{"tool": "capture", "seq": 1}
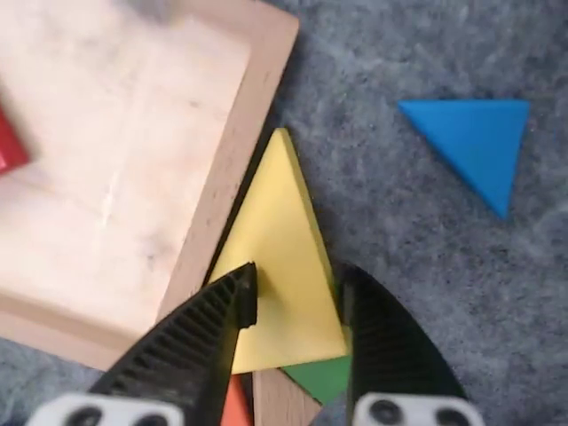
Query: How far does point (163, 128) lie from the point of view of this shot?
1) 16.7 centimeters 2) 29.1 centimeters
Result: 2)
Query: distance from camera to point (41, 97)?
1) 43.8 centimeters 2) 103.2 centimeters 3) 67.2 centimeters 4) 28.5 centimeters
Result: 4)
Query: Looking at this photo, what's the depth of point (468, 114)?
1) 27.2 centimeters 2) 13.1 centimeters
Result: 1)
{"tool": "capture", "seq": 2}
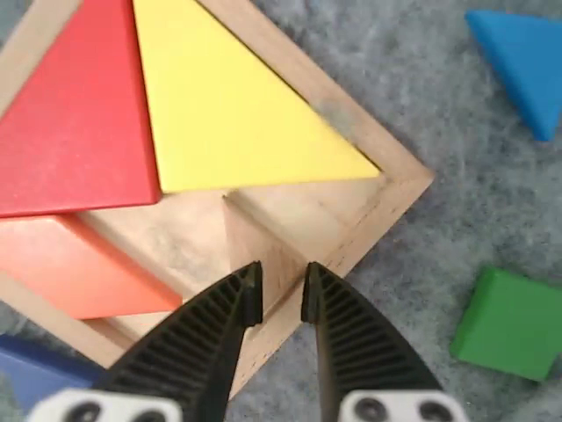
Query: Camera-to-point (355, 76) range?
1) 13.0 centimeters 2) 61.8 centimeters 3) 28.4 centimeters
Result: 1)
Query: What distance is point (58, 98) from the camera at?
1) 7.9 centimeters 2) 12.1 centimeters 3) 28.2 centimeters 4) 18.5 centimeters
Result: 2)
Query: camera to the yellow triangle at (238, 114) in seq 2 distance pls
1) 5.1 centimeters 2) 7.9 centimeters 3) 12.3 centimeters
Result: 3)
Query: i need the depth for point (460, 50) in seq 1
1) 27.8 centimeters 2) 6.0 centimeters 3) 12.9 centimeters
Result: 1)
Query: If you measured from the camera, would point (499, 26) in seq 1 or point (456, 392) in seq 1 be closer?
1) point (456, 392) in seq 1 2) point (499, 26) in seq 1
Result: 1)
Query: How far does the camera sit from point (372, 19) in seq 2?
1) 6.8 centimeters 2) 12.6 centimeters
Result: 2)
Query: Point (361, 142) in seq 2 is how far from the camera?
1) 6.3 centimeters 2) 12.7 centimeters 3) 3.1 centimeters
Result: 2)
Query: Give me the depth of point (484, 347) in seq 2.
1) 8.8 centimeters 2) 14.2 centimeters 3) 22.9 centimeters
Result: 2)
